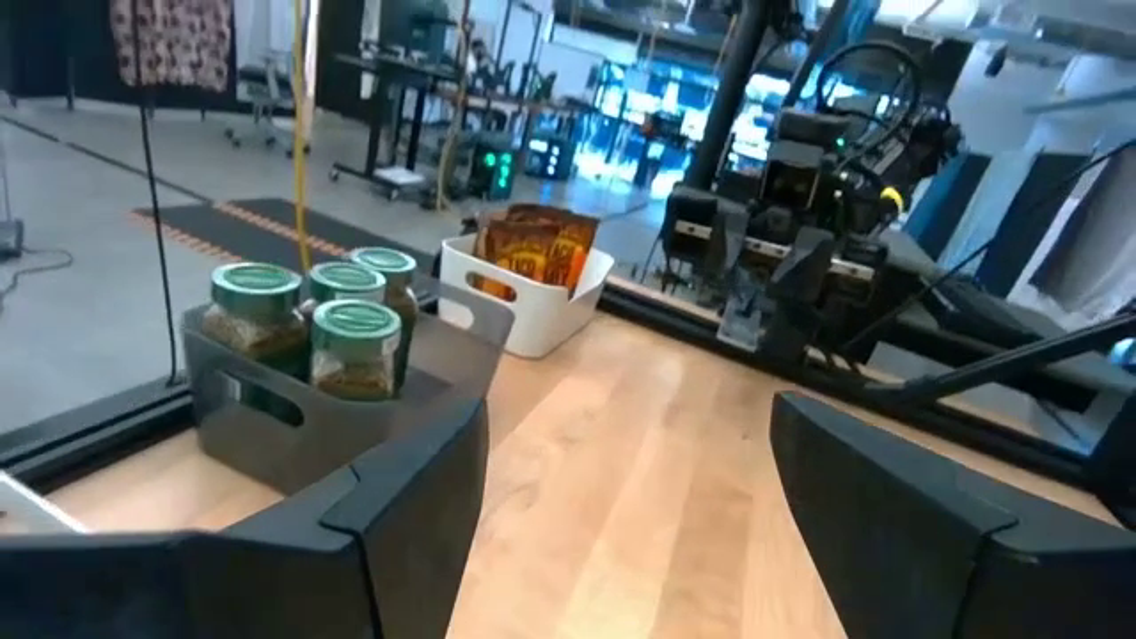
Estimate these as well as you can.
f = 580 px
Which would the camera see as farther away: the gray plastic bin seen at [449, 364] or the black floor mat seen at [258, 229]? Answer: The black floor mat.
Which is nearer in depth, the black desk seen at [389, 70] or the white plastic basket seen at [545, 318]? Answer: The white plastic basket.
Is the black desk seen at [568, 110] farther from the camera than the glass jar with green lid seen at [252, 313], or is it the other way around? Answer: The black desk.
